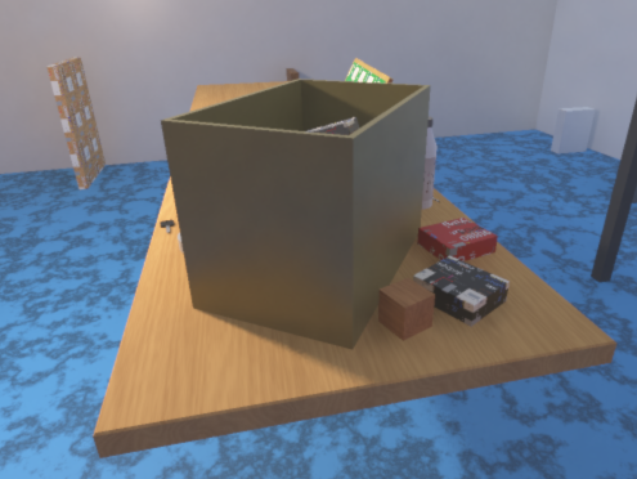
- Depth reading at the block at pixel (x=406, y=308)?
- The depth is 18.6 inches.
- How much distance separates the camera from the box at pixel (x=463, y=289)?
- About 20.5 inches.
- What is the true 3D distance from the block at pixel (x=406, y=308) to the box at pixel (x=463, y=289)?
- Approximately 3.6 inches.
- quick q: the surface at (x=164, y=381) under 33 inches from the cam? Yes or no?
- Yes
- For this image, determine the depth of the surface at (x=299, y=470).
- The surface at (x=299, y=470) sits about 45.2 inches away.
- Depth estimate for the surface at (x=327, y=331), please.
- About 19.1 inches from the camera.
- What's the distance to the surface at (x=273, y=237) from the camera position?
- 18.2 inches or so.
